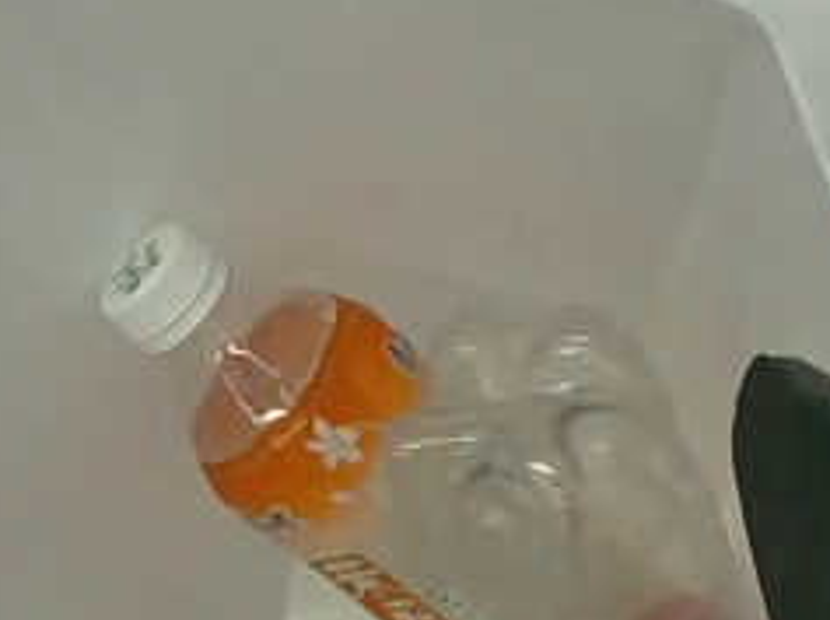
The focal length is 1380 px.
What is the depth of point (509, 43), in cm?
27.7
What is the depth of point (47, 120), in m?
0.300
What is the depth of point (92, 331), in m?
0.344
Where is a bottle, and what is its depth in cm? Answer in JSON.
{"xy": [299, 383], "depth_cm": 34.9}
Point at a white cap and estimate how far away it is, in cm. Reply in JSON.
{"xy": [166, 281], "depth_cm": 34.3}
